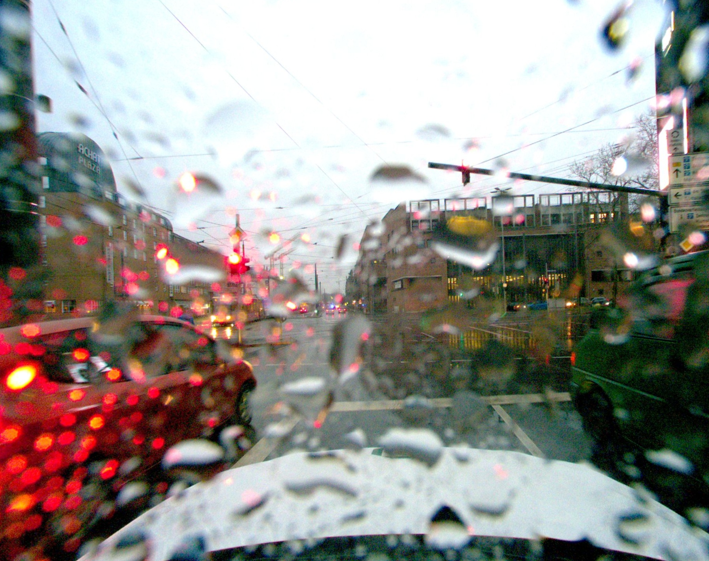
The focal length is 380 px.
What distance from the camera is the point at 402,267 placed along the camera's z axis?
70225 mm

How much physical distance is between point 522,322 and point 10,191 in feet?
141

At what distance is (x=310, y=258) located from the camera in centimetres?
1362

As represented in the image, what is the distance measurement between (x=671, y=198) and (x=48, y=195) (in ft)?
57.2

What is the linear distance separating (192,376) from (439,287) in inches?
2583

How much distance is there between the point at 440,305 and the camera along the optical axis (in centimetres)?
6696

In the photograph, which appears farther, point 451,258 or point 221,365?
point 451,258

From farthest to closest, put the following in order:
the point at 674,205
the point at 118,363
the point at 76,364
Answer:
the point at 674,205 → the point at 118,363 → the point at 76,364

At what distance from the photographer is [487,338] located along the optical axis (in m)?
42.3

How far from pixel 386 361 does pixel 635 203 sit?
12.0 m

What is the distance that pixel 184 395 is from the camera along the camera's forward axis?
3763 mm

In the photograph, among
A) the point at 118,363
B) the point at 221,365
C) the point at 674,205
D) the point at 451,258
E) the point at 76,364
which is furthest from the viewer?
the point at 451,258

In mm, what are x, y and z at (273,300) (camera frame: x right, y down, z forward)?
(-2695, 671, 13374)

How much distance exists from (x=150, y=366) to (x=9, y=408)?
4.18ft

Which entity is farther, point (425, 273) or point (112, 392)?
point (425, 273)

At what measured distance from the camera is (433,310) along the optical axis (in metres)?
67.2

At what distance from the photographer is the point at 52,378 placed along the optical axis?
101 inches

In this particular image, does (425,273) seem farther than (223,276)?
Yes

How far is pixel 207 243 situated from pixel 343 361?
6.17 metres

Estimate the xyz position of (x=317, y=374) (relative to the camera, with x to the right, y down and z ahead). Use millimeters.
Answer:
(-749, 1997, 8250)

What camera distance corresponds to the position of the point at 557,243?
45.7 m

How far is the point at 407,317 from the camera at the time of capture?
68.0 meters

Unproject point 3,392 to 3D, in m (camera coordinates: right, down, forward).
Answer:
(-1.91, 0.62, 2.31)
